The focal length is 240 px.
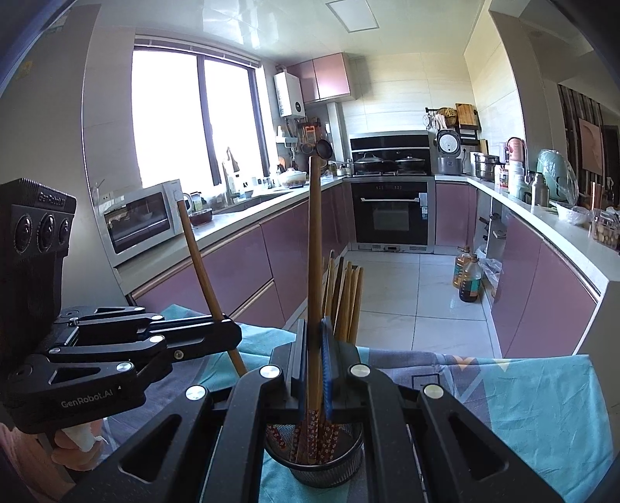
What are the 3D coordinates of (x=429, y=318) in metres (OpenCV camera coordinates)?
(0.776, 0.336, 1.410)

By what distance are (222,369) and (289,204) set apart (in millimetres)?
1242

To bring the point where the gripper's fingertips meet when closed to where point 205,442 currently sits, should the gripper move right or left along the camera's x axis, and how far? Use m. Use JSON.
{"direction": "left", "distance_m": 0.033}

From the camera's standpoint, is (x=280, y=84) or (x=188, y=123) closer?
(x=188, y=123)

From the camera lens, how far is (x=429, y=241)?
7.223 feet

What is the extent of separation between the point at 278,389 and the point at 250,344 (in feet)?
1.10

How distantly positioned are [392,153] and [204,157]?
6.085ft

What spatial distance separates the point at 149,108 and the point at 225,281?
1314 mm

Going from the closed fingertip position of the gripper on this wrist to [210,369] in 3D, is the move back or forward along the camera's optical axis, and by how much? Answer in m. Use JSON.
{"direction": "forward", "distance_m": 0.217}

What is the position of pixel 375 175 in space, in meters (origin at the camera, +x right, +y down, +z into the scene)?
(0.634, -0.919, 2.196)

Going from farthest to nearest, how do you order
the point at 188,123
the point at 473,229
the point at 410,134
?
1. the point at 410,134
2. the point at 473,229
3. the point at 188,123

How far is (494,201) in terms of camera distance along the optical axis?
117.0cm

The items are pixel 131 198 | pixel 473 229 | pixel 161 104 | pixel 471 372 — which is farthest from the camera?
pixel 473 229

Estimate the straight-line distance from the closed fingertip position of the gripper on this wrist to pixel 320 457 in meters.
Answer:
0.10

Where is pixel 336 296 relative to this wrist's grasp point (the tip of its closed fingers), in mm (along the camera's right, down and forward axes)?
(16, -17, 31)

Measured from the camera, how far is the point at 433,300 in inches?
61.90

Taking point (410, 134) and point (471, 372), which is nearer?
point (471, 372)

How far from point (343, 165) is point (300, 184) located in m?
0.86

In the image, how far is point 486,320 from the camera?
1.24m

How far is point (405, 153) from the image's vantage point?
2176 mm

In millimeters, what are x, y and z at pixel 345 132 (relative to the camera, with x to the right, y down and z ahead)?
(407, -1630, 2526)

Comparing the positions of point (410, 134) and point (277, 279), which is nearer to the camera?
point (277, 279)

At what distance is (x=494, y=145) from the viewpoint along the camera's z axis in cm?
150.3

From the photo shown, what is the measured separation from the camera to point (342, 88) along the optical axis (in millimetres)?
2041

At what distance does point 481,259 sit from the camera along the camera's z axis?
1.35 meters

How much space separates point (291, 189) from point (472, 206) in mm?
1651

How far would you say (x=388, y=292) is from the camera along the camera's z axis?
1769mm
